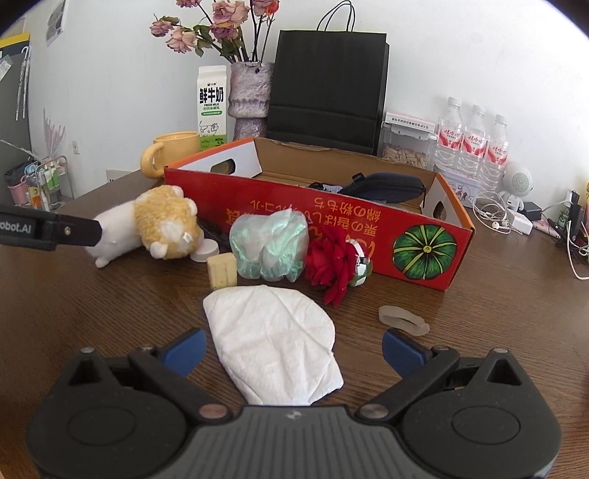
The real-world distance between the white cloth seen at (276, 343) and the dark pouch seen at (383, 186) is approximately 7.6 in.
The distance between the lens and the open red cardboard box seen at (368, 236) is 9.3 in.
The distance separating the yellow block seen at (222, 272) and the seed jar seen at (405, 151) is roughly 18.5 in.
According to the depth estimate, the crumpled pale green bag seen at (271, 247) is 7.8 in from the camera.
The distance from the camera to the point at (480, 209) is 18.3 in.
